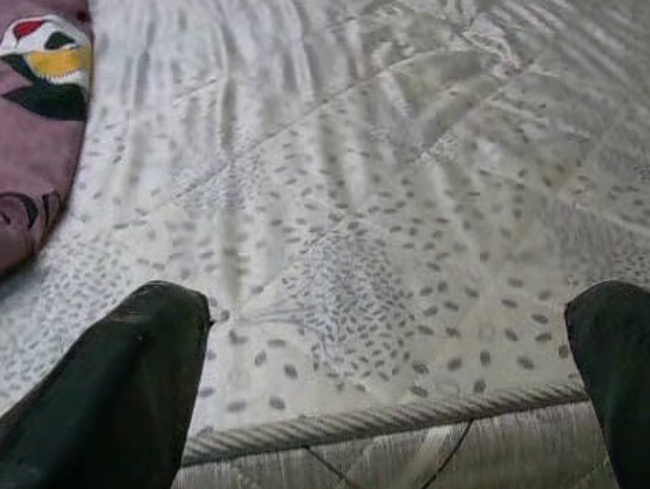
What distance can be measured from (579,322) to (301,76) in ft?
1.38

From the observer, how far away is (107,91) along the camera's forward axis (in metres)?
0.45

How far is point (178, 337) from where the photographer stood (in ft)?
0.28

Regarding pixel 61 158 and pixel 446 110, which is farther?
pixel 446 110

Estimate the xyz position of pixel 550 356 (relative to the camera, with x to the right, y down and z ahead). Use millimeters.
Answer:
(110, 54, 267)

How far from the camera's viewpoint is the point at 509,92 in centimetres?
48.0

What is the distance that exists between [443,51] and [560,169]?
0.20 metres

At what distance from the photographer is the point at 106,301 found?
0.28m

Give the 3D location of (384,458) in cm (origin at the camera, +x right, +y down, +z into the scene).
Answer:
(2.6, 9.1, 23.6)

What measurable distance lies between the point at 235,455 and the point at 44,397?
0.18 meters

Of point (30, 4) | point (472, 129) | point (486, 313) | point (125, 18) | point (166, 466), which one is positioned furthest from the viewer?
point (125, 18)

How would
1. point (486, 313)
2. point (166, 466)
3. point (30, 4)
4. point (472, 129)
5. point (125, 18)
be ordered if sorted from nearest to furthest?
point (166, 466) < point (486, 313) < point (472, 129) < point (30, 4) < point (125, 18)

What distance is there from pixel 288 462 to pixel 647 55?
548 mm

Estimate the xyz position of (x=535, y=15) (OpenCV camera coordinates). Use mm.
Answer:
(235, -254, 626)

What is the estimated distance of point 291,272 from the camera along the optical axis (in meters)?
0.31

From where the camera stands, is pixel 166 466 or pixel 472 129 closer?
pixel 166 466

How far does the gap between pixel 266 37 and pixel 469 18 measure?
0.742 feet

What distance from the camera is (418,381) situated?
255 millimetres

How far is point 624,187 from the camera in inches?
14.88

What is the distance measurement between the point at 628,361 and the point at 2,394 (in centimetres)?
24.9

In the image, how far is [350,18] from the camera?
58.7cm

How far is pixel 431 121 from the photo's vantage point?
1.431ft

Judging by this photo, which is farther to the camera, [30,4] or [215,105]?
[30,4]
